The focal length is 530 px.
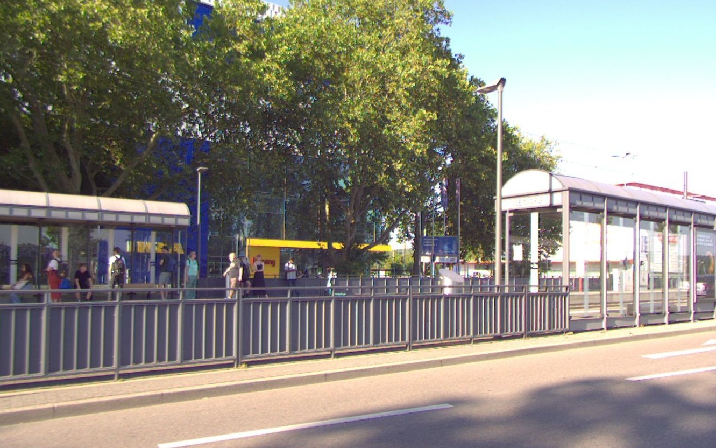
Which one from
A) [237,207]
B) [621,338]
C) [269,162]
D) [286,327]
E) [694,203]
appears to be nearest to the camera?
[286,327]

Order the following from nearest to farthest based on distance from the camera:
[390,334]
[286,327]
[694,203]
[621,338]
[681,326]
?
[286,327] → [390,334] → [621,338] → [681,326] → [694,203]

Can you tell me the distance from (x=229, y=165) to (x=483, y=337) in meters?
29.5

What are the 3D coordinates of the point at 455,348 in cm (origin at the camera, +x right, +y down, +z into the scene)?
(149, 184, 812)

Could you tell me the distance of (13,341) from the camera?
508 cm

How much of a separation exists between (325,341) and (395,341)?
1.45 meters

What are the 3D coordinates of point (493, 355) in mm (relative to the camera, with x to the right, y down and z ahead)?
(2106, 1975, 8280)

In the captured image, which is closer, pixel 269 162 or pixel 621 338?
pixel 621 338

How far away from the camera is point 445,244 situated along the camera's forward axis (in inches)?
1743

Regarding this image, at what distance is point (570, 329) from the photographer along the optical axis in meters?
10.6

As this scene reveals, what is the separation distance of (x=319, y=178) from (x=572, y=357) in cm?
2905

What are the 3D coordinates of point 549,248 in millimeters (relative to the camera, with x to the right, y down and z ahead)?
(20161, 2502, 56730)

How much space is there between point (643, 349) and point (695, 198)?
8.51 metres

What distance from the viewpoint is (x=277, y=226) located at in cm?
7621

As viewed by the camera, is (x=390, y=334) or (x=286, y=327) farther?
(x=390, y=334)

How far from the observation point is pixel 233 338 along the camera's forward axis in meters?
6.28

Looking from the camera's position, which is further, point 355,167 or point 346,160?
point 346,160

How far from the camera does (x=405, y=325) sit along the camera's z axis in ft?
26.9

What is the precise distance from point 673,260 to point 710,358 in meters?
5.63

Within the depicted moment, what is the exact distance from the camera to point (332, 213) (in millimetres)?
41820

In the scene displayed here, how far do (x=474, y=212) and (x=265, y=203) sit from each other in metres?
34.0

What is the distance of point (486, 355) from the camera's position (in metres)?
8.26

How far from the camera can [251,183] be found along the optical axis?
3155 cm
